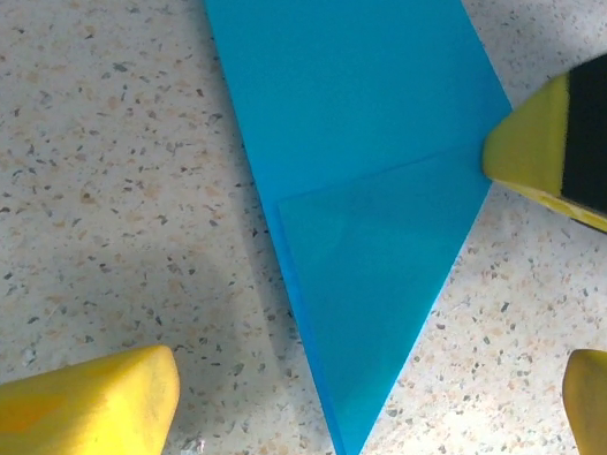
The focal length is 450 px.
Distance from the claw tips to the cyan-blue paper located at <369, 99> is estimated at 4.3 in.
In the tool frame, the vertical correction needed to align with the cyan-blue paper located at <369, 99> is 1.3 in up.
